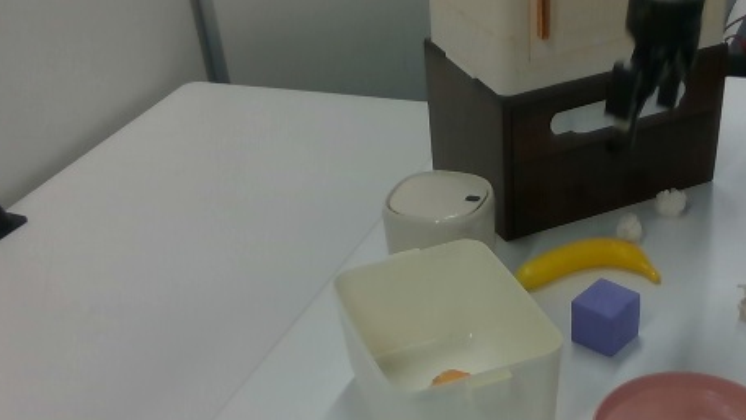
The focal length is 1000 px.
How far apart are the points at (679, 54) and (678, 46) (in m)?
0.046
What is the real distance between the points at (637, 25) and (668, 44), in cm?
3.7
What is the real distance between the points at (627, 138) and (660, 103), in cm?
9.5
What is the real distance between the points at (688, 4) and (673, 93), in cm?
14.8
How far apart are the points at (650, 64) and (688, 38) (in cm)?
4.4
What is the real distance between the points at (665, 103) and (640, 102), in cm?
10.2
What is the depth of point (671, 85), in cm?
110.9
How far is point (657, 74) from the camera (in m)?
1.030
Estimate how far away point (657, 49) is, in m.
1.012
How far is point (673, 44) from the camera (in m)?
0.997
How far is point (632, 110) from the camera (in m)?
1.041
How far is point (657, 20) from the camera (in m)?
0.980
